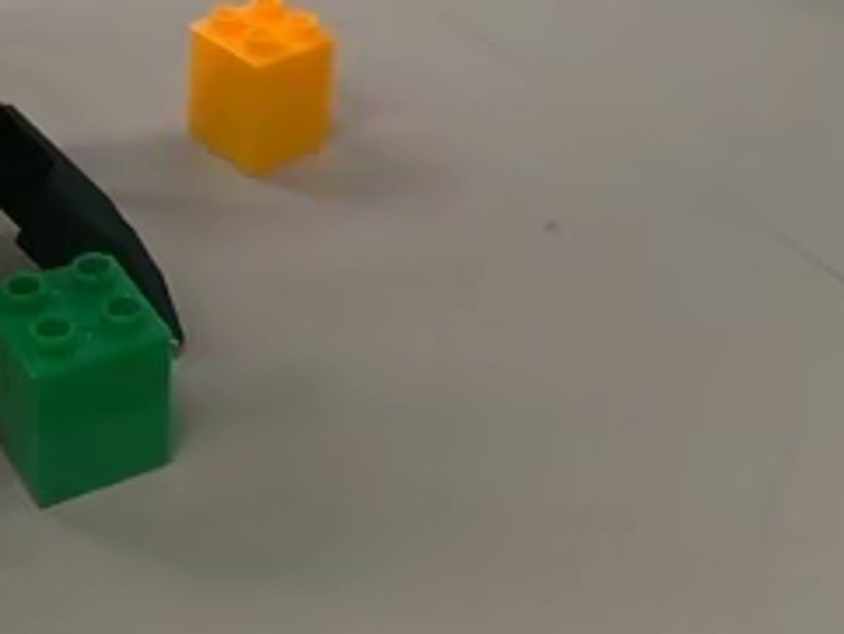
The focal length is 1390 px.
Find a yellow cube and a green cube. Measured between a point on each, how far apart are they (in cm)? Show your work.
Yellow cube: at (260, 103), depth ~ 38.4 cm
Green cube: at (75, 338), depth ~ 27.4 cm
Offset in the image plane ~ 6.0 cm
Depth offset = 38.4 - 27.4 = 11.0 cm
Distance = sqrt(offset in the image plane**2 + depth offset**2) = sqrt(6.0**2 + 11.0**2) = 12.5 cm
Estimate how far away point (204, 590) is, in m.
0.271
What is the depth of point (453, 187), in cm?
40.3
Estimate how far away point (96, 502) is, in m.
0.289
